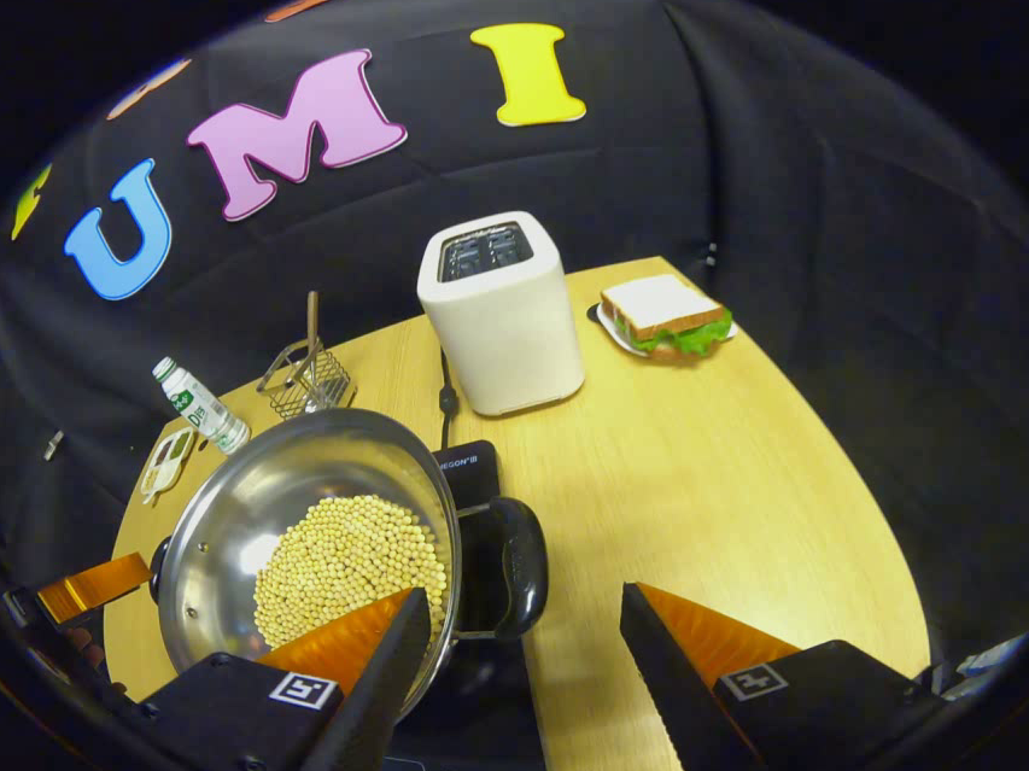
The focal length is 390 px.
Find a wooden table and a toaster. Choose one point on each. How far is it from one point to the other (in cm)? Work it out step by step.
Wooden table: at (711, 489), depth ≈ 27.4 cm
Toaster: at (503, 316), depth ≈ 29.5 cm
Offset in the image plane ≈ 22.3 cm
Depth offset = 29.5 − 27.4 = 2.1 cm
Distance = √(offset in the image plane² + depth offset²) = √(22.3² + 2.1²) = 22.4 cm
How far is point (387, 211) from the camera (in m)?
0.56
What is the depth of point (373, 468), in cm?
28.0
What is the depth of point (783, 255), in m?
0.58
